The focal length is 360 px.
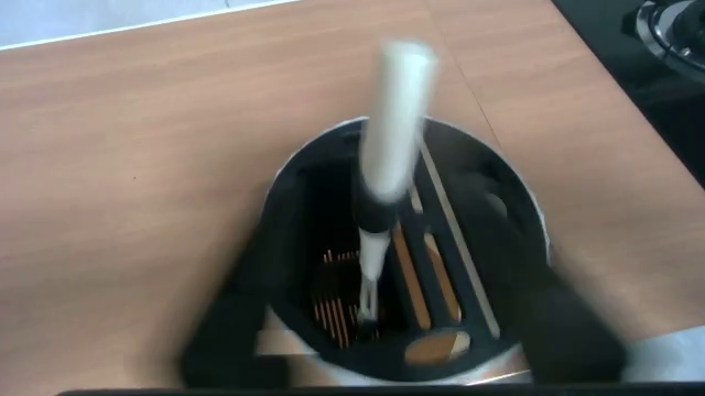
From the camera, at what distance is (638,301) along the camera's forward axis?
0.352m

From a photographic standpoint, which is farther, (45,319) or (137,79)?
(137,79)

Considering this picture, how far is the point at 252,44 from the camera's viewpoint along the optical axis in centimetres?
52.7

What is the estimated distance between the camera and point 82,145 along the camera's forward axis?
0.439 m

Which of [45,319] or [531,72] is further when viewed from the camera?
[531,72]

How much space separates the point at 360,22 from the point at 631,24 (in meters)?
0.411

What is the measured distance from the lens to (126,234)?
382mm

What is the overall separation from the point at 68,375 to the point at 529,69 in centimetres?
64.9

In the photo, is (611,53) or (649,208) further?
(611,53)

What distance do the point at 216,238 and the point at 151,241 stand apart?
2.79 inches

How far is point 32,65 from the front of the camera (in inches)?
20.05

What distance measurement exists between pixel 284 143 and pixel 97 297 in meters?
0.258

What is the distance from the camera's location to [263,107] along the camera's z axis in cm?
46.8

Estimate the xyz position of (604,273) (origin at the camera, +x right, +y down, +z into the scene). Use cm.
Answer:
(26.0, 7.6, 36.5)

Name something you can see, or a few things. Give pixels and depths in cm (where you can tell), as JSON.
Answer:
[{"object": "black cooktop", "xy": [661, 44], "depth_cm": 50.8}, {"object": "white handle", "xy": [393, 116]}, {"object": "holder", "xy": [518, 209]}]

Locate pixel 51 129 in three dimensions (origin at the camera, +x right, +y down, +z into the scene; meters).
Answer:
(-0.396, -0.093, 0.452)

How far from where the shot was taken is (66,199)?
40.3 centimetres

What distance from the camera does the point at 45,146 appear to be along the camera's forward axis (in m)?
0.438
